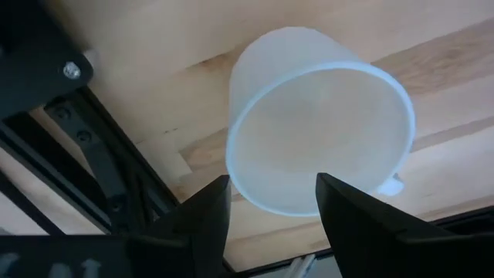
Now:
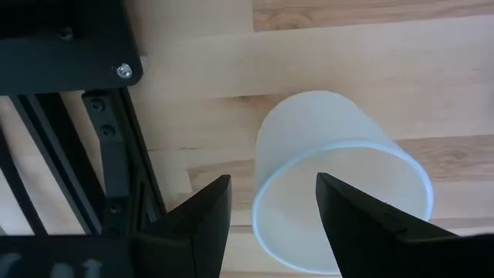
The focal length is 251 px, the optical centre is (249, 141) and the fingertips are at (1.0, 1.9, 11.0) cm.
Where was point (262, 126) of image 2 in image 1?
[230, 82]
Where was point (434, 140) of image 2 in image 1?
[424, 46]
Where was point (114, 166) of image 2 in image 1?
[103, 168]
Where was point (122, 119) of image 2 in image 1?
[93, 120]
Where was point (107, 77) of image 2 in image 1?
[58, 82]
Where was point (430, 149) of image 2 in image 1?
[420, 57]
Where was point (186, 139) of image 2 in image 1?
[165, 122]
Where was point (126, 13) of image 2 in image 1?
[49, 11]
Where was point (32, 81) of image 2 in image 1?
out of view
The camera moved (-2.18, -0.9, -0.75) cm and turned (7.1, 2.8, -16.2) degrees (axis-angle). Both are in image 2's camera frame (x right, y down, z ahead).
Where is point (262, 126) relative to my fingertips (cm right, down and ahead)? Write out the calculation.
Same point in image 1: (230, 82)
Lens distortion: small
Without the rotation = (230, 82) rotated by (-7.1, -2.8, 16.2) degrees = (231, 109)
Parallax in x = 231 - 262 = -31 px
Pixels from centre = 231 - 249 = -18 px
Depth = (focal length * move right - pixels from centre * move ahead) / parallax = (251 * (-2.18) - (-18) * (-0.75)) / (-31) = (-547.18 - 13.5) / (-31) = -560.68 / (-31) = 18.1 cm
Right of the camera = (x - centre x) * depth / focal length = (262 - 249) * 18.1 / 251 = 0.9 cm
Down from the camera = (y - centre y) * depth / focal length = (126 - 141) * 18.1 / 251 = -1.1 cm
From the fingertips = (right, down, depth) - fingertips = (0.9, -1.1, 18.1) - (1.0, 1.9, 11.0) = (-0.1, -3.0, 7.1) cm
Would the fingertips close on that exact spot? no
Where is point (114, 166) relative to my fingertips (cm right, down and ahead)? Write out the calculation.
Same point in image 1: (103, 168)
Lens distortion: small
Without the rotation = (103, 168) rotated by (-7.1, -2.8, 16.2) degrees = (78, 155)
Parallax in x = 78 - 114 = -36 px
Pixels from centre = 78 - 249 = -171 px
Depth = (focal length * move right - pixels from centre * move ahead) / parallax = (251 * (-2.18) - (-171) * (-0.75)) / (-36) = (-547.18 - 128.25) / (-36) = -675.43 / (-36) = 18.8 cm
Right of the camera = (x - centre x) * depth / focal length = (114 - 249) * 18.8 / 251 = -10.1 cm
Down from the camera = (y - centre y) * depth / focal length = (166 - 141) * 18.8 / 251 = 1.9 cm
From the fingertips = (right, down, depth) - fingertips = (-10.1, 1.9, 18.8) - (1.0, 1.9, 11.0) = (-11.1, 0.0, 7.8) cm
Would the fingertips close on that exact spot? no
